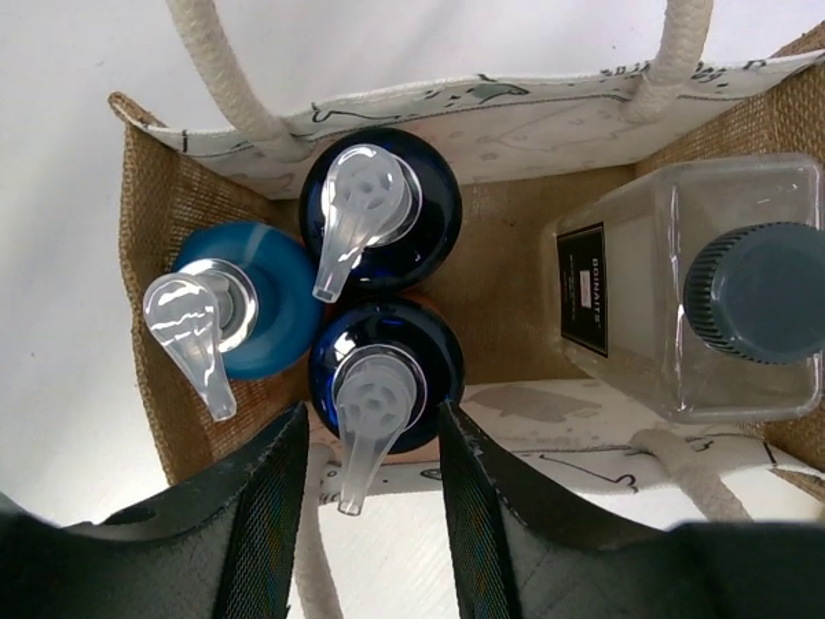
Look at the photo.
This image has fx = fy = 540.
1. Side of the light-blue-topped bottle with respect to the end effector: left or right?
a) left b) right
a
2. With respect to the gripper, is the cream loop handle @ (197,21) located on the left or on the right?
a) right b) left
b
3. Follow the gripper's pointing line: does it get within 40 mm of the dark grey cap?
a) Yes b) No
b
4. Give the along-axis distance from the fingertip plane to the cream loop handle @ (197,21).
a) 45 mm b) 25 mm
a
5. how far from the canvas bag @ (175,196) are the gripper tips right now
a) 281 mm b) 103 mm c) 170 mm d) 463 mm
b
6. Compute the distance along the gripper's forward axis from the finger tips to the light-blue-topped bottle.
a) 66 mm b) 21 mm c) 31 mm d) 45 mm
b
